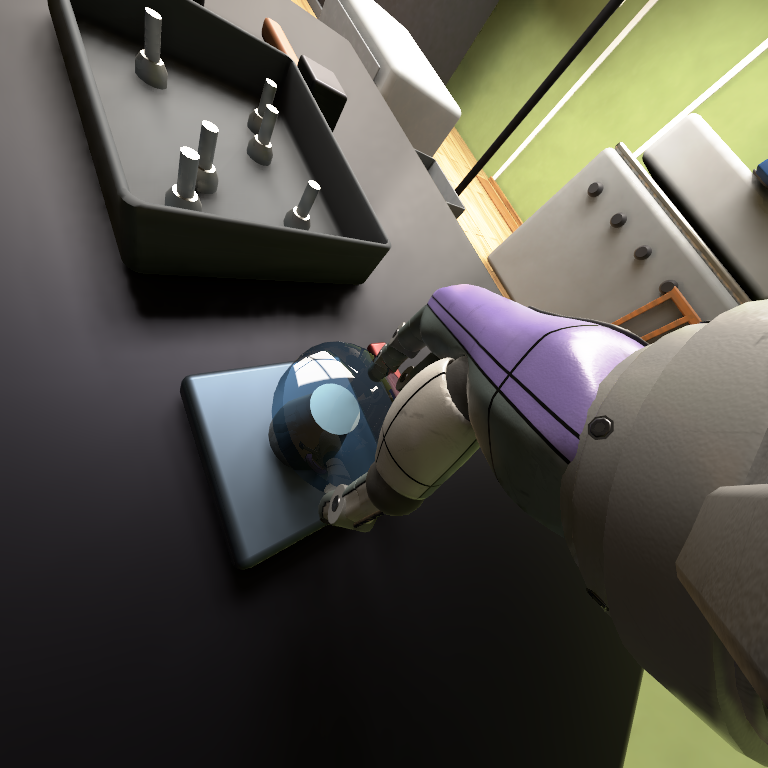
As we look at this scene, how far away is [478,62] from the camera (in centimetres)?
402.1

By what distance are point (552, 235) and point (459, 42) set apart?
9.009 feet

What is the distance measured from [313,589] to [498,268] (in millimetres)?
2938

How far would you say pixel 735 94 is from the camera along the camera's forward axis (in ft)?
8.58

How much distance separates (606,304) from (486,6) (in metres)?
3.42

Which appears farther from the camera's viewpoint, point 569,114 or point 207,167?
point 569,114

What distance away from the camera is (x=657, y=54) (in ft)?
9.49

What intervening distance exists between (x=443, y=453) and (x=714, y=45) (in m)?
4.73

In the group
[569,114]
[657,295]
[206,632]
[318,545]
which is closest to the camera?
[206,632]

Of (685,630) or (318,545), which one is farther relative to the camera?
(318,545)

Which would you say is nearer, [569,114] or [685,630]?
[685,630]

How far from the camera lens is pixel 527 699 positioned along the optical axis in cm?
25.0

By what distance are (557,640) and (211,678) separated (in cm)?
29.8

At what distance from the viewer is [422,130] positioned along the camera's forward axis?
197.2 cm

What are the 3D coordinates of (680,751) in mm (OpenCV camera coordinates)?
(714, 885, 759)

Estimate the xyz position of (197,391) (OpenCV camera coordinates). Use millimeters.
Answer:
(-113, 5, 192)

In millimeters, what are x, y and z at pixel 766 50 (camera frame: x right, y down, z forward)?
(2999, -2615, 2472)

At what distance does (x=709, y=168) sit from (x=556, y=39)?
288.8cm

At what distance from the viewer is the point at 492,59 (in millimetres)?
3897

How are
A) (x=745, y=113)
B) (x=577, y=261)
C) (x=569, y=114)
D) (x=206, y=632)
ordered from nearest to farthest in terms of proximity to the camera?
(x=206, y=632) → (x=577, y=261) → (x=745, y=113) → (x=569, y=114)

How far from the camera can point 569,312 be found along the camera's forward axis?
93.70 inches

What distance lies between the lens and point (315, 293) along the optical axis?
0.32 m

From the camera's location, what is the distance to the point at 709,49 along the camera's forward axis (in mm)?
2673
